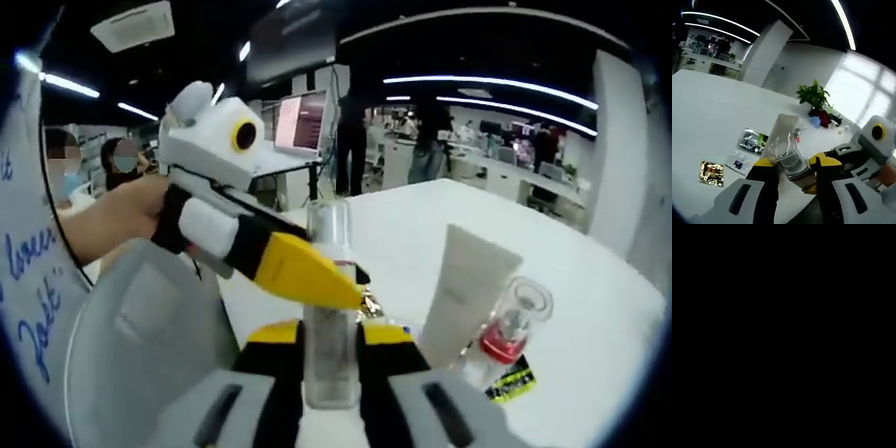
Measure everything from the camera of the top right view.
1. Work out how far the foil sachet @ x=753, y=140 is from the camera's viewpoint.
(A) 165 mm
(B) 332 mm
B
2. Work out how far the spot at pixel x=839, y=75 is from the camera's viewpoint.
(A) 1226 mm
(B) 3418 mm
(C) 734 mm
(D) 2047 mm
D
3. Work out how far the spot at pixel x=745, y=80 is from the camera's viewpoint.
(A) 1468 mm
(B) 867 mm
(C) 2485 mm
C
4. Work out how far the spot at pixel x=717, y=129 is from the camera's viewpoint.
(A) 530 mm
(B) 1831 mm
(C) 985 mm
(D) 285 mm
D
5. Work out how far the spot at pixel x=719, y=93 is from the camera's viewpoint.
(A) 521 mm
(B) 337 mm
A
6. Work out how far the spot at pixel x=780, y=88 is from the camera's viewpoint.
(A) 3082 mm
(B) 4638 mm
A
